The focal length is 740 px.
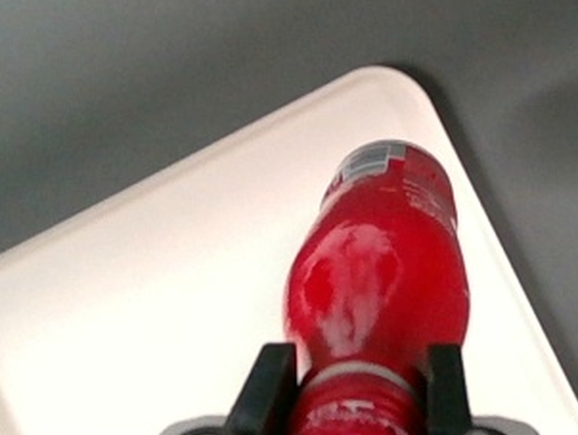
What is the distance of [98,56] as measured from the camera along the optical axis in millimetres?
454

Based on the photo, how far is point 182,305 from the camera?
472 millimetres

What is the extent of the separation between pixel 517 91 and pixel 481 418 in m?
0.288

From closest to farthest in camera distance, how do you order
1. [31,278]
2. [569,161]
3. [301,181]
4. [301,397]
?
[301,397]
[569,161]
[301,181]
[31,278]

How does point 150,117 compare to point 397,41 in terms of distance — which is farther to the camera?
point 150,117

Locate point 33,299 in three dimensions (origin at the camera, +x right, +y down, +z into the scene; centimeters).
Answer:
(-16.1, 5.1, 50.7)

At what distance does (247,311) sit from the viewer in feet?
1.505

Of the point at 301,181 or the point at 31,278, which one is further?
the point at 31,278

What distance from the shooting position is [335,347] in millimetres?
157

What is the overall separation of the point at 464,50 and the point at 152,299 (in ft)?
0.799

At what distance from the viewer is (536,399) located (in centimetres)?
41.4

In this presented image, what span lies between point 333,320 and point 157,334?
0.335 metres

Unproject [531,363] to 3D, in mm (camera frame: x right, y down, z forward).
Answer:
(136, 82, 410)

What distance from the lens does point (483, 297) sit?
41.0 centimetres

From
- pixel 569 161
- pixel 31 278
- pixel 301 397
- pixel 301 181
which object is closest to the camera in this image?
pixel 301 397

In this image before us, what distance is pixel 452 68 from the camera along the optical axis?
38.7 cm

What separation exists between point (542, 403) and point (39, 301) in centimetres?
31.8

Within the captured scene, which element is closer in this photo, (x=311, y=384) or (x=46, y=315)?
(x=311, y=384)

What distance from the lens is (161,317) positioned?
479 millimetres

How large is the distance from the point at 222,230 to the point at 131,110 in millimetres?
91

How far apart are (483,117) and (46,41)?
0.878 ft

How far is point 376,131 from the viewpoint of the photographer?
408mm

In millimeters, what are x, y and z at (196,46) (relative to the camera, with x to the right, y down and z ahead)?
(-53, -99, 432)
